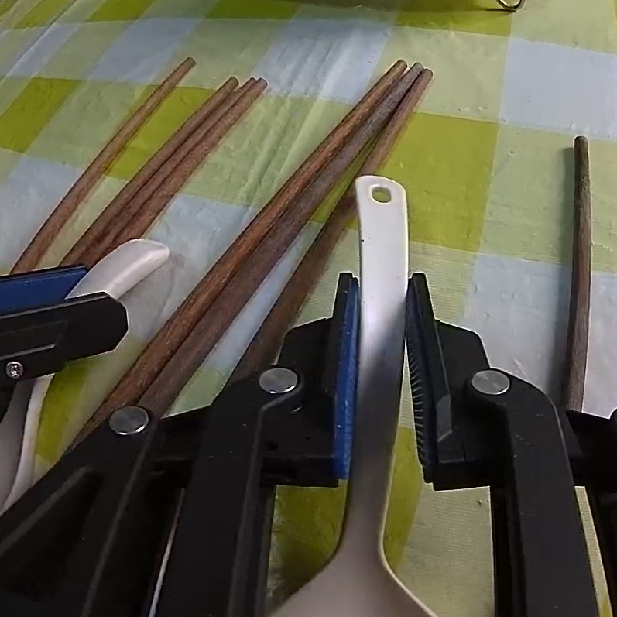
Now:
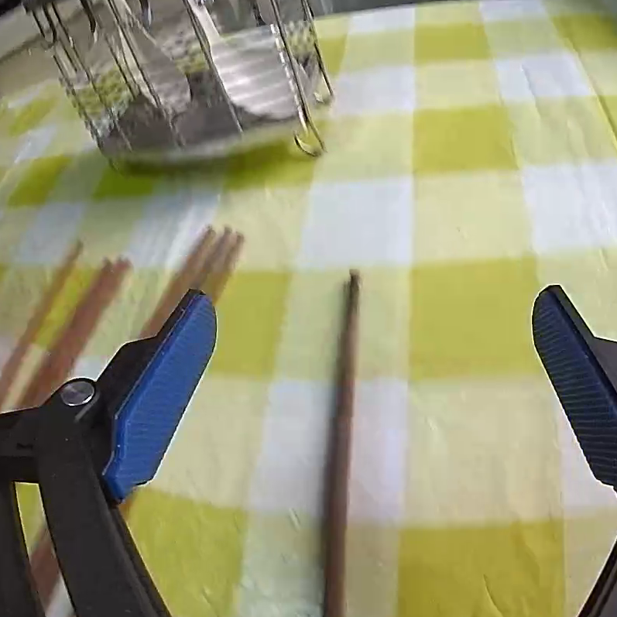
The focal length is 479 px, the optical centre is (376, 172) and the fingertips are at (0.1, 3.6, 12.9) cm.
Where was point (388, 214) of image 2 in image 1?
[604, 86]
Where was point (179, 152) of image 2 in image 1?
out of view
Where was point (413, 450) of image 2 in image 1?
out of view
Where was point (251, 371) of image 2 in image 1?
[448, 235]
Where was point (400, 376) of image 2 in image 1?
out of view
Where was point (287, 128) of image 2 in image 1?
out of view
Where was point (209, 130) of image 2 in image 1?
out of view
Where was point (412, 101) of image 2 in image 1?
out of view
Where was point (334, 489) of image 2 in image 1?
[566, 397]
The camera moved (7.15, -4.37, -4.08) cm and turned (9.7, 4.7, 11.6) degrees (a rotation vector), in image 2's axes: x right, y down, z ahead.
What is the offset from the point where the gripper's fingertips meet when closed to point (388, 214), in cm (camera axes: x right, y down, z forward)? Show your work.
Match in image 1: (604, 86)
Lens distortion: too large to triangulate
Depth: about 24.5 cm
Right of the camera = (x - centre x) * depth / focal length = (388 - 376) * 24.5 / 479 = 0.6 cm
Down from the camera = (y - centre y) * depth / focal length = (214 - 172) * 24.5 / 479 = 2.1 cm
From the fingertips = (right, down, depth) - fingertips = (0.6, 2.1, 24.5) - (0.1, 3.6, 12.9) = (0.5, -1.5, 11.6) cm
Between the fingers? no
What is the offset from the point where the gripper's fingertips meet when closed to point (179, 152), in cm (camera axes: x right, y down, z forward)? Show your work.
Match in image 1: out of view, so can't triangulate
Depth: about 27.0 cm
Right of the camera: about -11.8 cm
Down from the camera: about -1.2 cm
From the fingertips = (right, down, depth) - fingertips = (-11.8, -1.2, 27.0) - (0.1, 3.6, 12.9) = (-11.9, -4.8, 14.1) cm
Between the fingers? no
